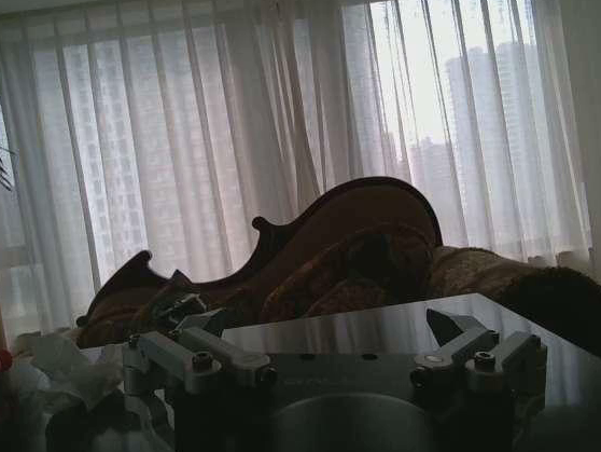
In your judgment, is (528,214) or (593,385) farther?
(528,214)

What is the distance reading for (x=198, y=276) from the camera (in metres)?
2.489

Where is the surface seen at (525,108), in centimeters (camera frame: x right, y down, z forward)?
(131.3, -68.7, 241.5)

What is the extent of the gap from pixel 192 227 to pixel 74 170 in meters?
0.764

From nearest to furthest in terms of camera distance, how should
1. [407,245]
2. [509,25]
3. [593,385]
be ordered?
1. [593,385]
2. [407,245]
3. [509,25]

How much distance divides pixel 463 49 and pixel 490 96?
1.046 feet

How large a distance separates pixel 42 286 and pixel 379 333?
2570 millimetres

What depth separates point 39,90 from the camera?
245.6 cm

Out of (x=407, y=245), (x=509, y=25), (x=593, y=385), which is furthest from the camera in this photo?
(x=509, y=25)

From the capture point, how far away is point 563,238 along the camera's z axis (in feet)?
8.100

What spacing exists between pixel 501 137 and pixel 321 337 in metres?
2.283

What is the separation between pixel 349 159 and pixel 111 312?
1.501 meters

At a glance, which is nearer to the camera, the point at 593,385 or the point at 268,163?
the point at 593,385

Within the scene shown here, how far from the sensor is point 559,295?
1.028 metres

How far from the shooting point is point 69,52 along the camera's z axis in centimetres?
244.4

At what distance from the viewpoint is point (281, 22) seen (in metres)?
2.441

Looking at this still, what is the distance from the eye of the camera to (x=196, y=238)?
8.152 ft

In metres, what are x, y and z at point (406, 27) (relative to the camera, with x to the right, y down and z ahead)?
(0.621, -1.163, 2.428)

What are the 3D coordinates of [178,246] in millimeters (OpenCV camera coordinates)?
(-719, 120, 2487)

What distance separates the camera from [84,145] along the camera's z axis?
2.465 metres

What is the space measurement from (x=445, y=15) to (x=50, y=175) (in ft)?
8.204

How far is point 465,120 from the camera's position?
242.2 cm

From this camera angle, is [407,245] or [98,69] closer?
[407,245]
